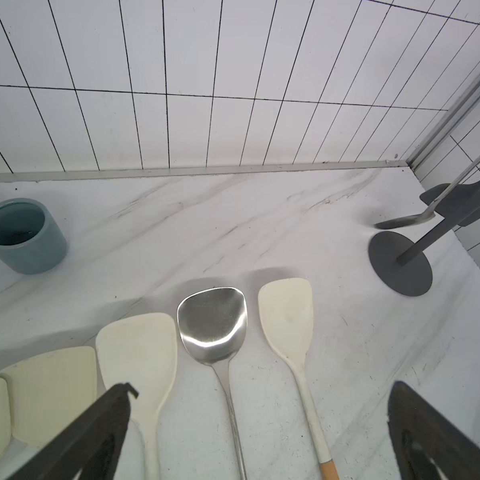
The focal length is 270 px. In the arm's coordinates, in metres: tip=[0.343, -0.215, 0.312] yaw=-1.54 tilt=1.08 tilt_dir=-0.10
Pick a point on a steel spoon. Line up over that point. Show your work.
Steel spoon: pixel (212, 314)
Spot straight below the gripper: (190, 423)
Gap right in the image ~ 0.015 m
Gap up in the image ~ 0.120 m
Image right, in the arm's axes = (cos(yaw), sin(yaw)) = (cos(-1.54), sin(-1.54)) = (0.031, -1.000)
Image up, in the arm's axes = (-sin(yaw), cos(yaw)) = (1.000, 0.031)
Move = gap right * image right + gap up * image up = 0.015 * (0.031, -1.000) + 0.120 * (1.000, 0.031) = (0.120, -0.011) m
Goal = tip + move = (0.343, -0.215) + (0.120, -0.011) = (0.463, -0.226) m
Length of the move = sqrt(0.120**2 + (-0.011)**2) = 0.121 m
Lined up before the move (within 0.02 m)? 0.121 >= 0.02, so no
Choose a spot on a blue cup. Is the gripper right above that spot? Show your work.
Blue cup: pixel (20, 232)
Spot straight below the gripper: (190, 423)
Gap right in the image ~ -0.264 m
Gap up in the image ~ 0.210 m
Image right, in the arm's axes = (cos(yaw), sin(yaw)) = (cos(-1.54), sin(-1.54)) = (0.031, -1.000)
Image up, in the arm's axes = (-sin(yaw), cos(yaw)) = (1.000, 0.031)
Move = gap right * image right + gap up * image up = -0.264 * (0.031, -1.000) + 0.210 * (1.000, 0.031) = (0.202, 0.271) m
Goal = tip + move = (0.343, -0.215) + (0.202, 0.271) = (0.545, 0.056) m
Length of the move = sqrt(0.202**2 + 0.271**2) = 0.338 m
Lined up (within 0.02 m)? 0.338 >= 0.02, so no
